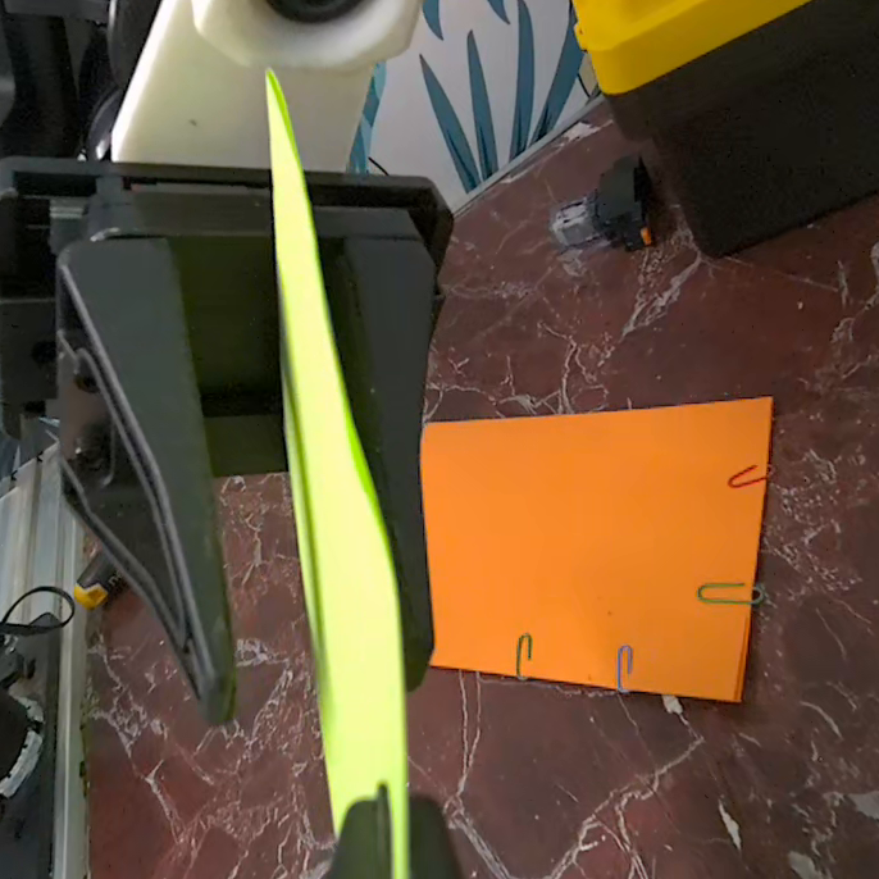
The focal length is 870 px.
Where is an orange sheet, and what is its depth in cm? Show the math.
Position in the image: (591, 518)
Edge pixels: (596, 414), (596, 684)
Size in the image = 684 − 414 = 270 px
True size ≈ 14.3 cm
Depth = focal length × true size ÷ size in the image = 870 × 14.3 ÷ 270 = 46.1 cm
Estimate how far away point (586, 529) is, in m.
0.439
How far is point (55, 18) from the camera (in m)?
0.243
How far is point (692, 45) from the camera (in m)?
0.420
